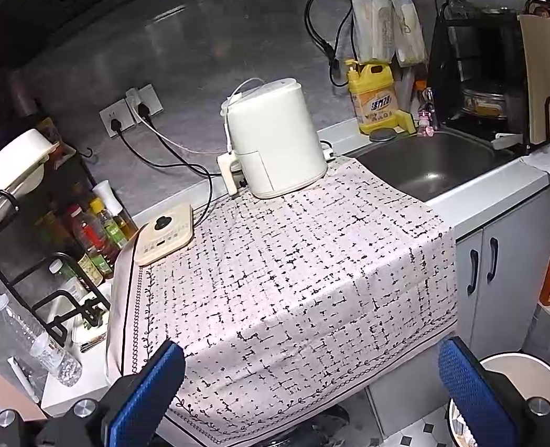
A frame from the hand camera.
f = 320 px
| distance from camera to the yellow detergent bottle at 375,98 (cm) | 87.9 |
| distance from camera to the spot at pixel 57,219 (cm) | 68.8 |
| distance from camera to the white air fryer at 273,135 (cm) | 70.3 |
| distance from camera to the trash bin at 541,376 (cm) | 40.2 |
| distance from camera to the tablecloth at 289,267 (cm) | 56.2 |
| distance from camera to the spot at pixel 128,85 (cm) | 77.7 |
